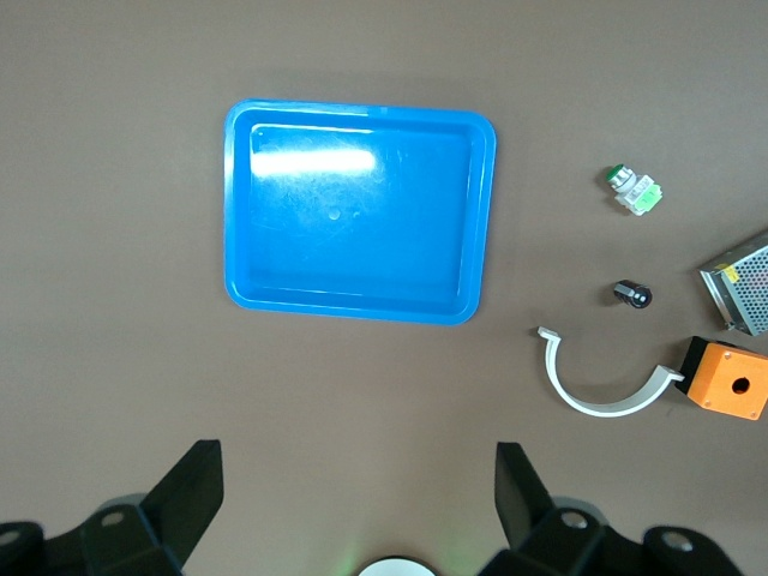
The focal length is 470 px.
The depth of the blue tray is 55.8 cm.
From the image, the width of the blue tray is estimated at 33.5 cm.
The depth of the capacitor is 57.0 cm.
